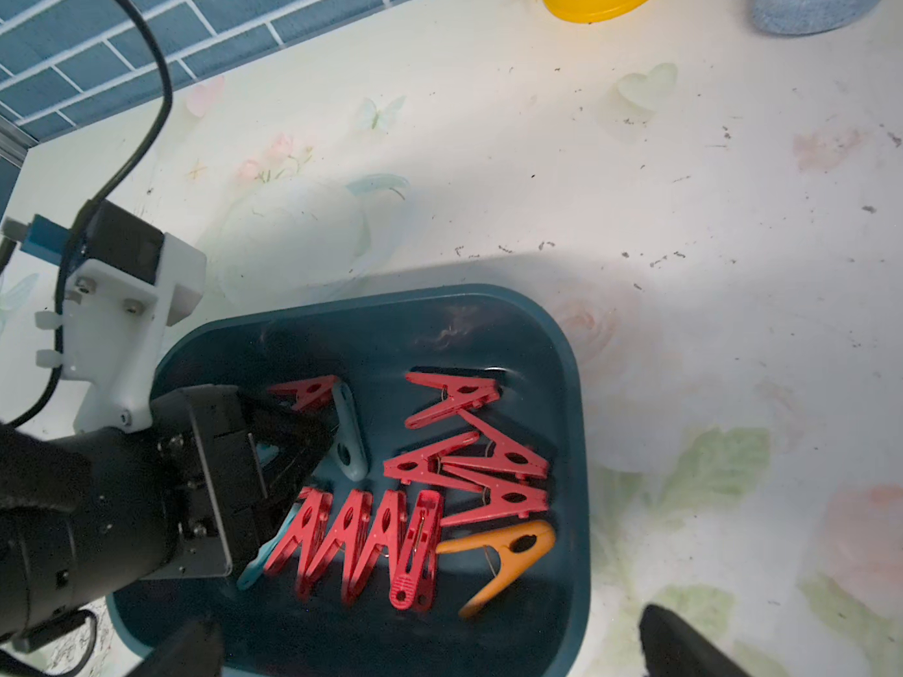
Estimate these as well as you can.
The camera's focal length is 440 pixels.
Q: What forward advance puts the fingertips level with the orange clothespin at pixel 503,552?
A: Close to 0.095 m.
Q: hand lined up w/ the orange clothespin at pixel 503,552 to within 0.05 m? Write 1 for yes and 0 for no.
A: 0
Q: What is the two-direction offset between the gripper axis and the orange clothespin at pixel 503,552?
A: Shift 0.041 m right and 0.077 m down.
